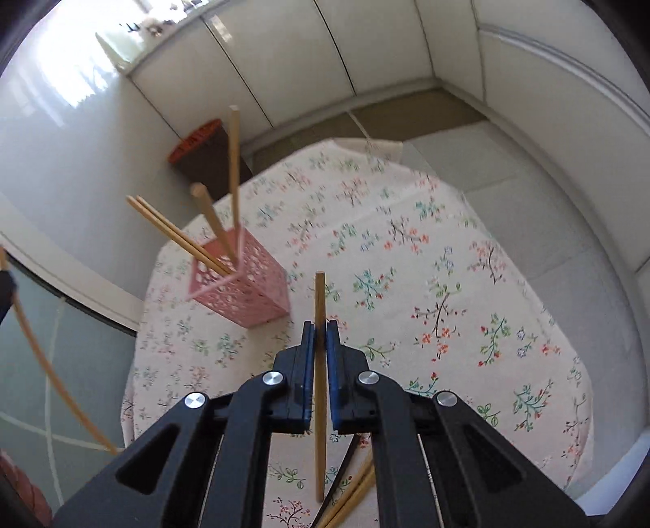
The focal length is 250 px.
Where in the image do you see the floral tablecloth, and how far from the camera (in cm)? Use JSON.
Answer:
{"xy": [467, 284], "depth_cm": 23.0}

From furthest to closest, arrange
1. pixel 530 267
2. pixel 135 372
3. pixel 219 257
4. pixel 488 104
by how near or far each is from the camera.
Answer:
pixel 488 104, pixel 530 267, pixel 135 372, pixel 219 257

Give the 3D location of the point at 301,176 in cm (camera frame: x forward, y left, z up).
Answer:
(40.9, 3.3, 15.8)

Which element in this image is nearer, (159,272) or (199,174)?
(159,272)

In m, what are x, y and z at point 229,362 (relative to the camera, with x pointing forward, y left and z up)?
(0.294, 0.118, -0.122)

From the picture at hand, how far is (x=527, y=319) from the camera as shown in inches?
7.22

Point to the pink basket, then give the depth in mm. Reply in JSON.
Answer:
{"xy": [243, 288], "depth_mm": 236}

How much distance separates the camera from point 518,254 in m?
0.449

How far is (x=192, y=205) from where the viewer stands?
936 millimetres

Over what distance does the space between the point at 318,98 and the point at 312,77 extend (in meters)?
0.107

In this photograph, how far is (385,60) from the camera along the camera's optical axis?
76.8 centimetres

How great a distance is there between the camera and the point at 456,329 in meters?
0.214

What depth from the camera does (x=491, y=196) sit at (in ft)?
1.780

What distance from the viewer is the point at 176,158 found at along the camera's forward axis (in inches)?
29.45

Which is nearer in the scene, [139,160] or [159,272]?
[159,272]

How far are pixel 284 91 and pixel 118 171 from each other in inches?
28.65

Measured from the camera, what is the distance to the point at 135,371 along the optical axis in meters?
0.354

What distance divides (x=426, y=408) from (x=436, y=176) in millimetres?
728

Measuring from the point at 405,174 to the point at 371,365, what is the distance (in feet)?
0.881
